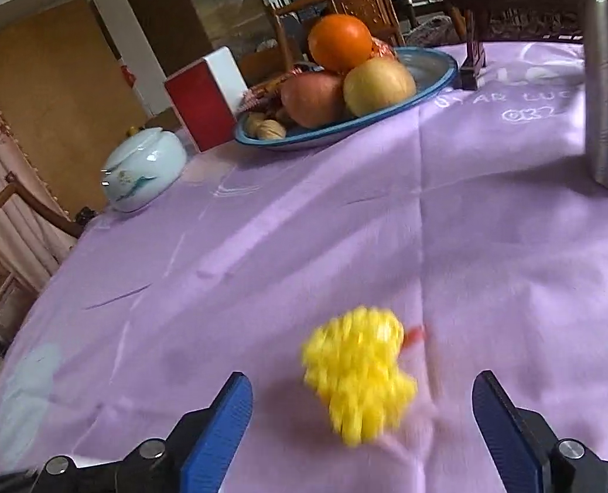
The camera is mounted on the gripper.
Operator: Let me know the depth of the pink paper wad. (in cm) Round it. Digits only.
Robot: not in frame
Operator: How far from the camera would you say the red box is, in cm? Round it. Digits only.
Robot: 52
